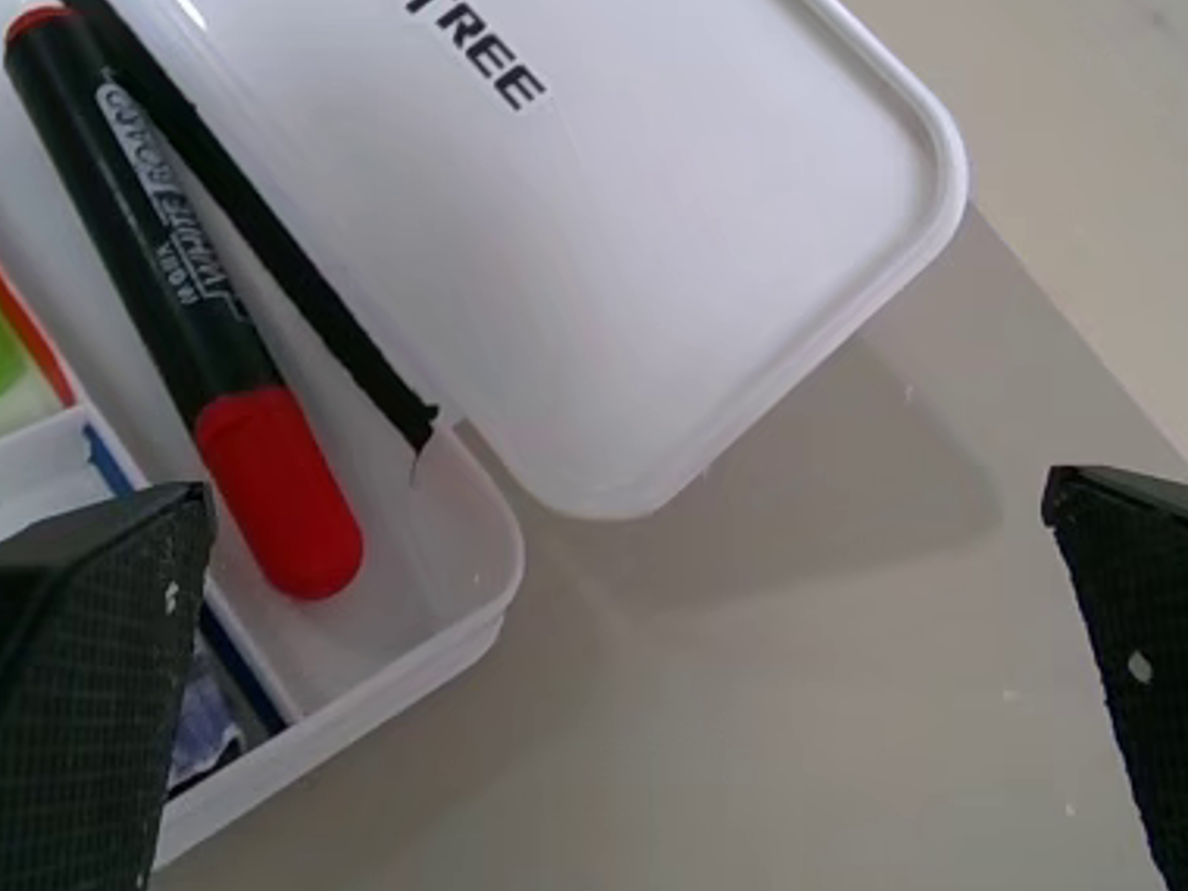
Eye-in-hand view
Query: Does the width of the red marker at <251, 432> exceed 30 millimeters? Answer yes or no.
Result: no
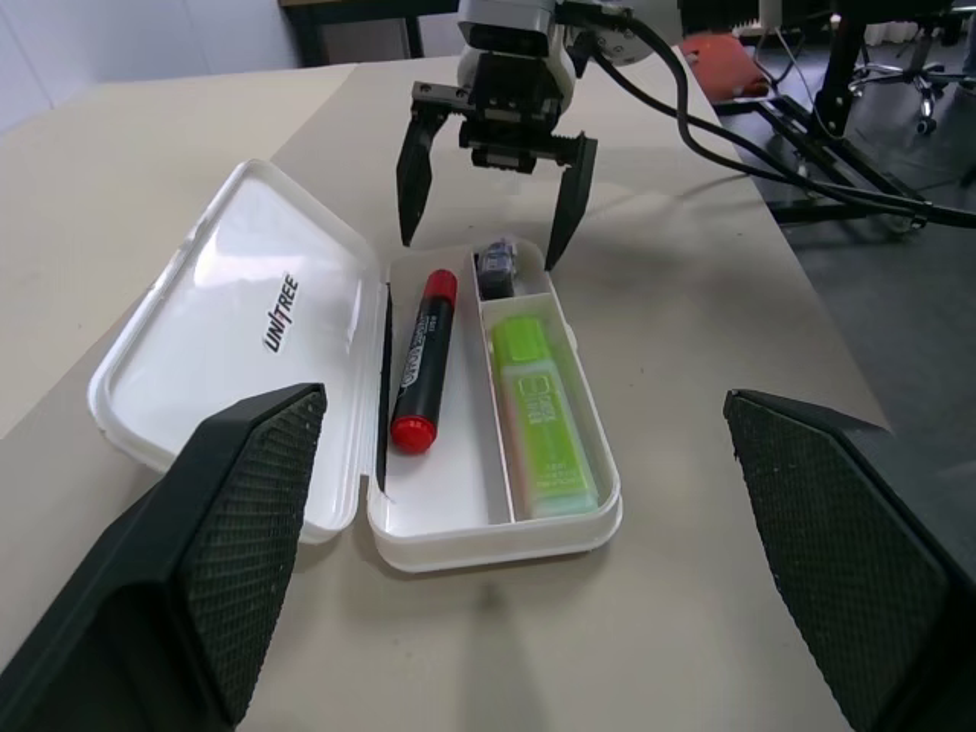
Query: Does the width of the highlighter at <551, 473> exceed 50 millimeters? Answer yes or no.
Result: no
